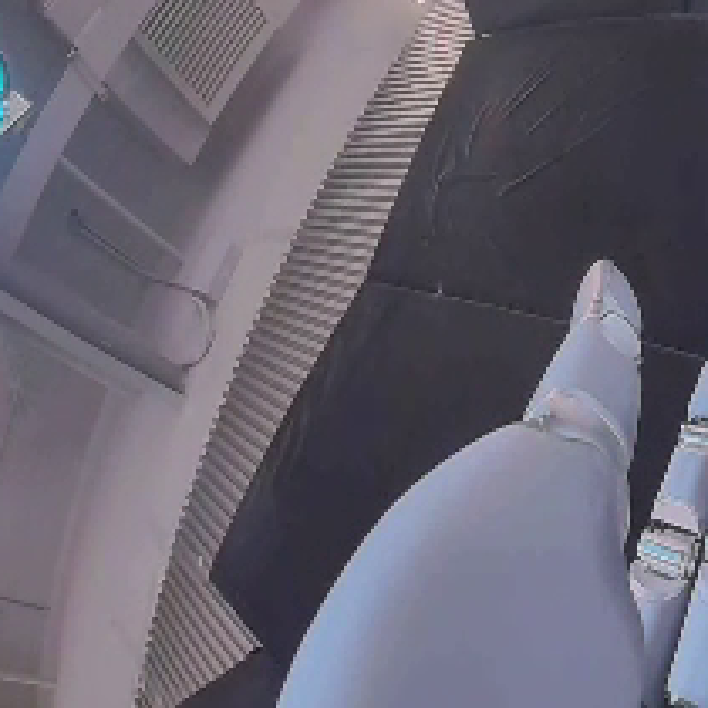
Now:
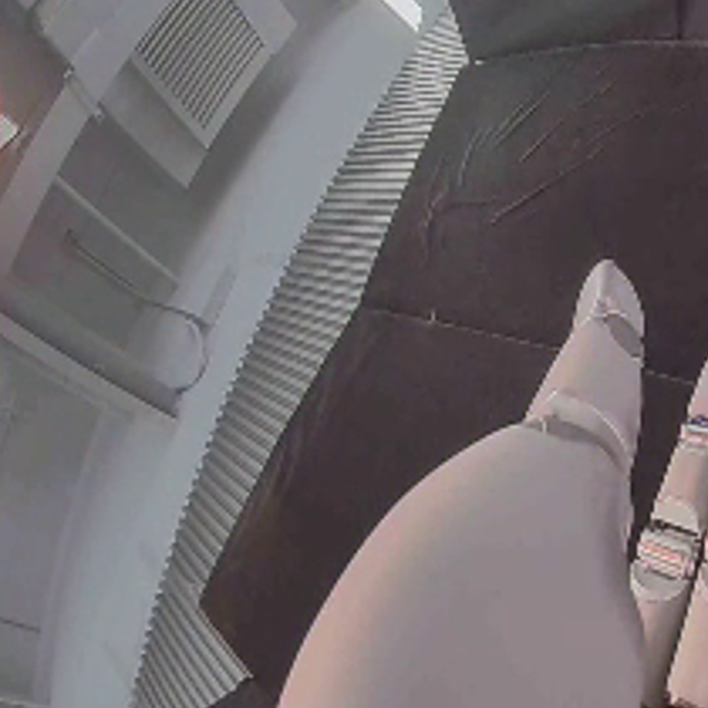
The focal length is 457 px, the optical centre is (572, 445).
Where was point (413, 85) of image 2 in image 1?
[418, 58]
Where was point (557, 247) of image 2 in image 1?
[564, 222]
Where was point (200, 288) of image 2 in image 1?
[206, 265]
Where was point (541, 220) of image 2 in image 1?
[547, 195]
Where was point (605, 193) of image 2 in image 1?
[611, 168]
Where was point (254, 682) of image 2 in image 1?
[264, 652]
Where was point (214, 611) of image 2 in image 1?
[223, 583]
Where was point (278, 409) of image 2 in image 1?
[283, 383]
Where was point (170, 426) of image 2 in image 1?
[177, 402]
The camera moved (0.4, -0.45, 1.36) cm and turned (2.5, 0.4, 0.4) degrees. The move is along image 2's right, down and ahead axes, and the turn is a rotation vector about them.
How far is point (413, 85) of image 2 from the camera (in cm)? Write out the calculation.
Match in image 1: (418, 58)
Lens distortion: too large to triangulate
Depth ≈ 138.2 cm
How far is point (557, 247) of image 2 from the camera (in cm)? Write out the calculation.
Match in image 1: (564, 222)
Lens distortion: too large to triangulate
Depth ≈ 91.1 cm
